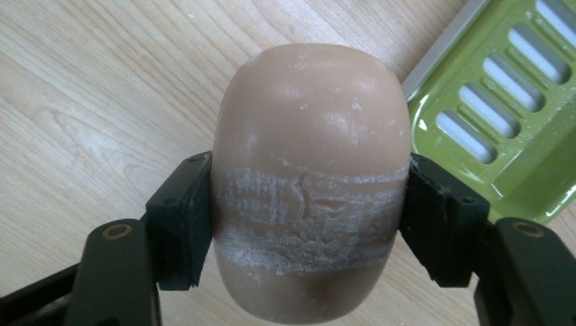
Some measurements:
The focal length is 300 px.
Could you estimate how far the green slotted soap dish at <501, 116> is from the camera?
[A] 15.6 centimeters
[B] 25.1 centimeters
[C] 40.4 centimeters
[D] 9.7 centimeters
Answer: A
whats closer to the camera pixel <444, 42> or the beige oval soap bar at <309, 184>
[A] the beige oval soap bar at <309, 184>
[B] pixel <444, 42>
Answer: A
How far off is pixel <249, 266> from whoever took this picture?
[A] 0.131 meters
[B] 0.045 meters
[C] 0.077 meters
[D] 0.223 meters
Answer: C
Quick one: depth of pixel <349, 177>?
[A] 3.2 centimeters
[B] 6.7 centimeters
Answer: B
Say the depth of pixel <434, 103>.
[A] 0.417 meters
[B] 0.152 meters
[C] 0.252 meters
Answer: B
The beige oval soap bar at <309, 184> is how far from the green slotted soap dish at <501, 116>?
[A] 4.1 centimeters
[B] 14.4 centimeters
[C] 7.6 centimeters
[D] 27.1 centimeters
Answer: B
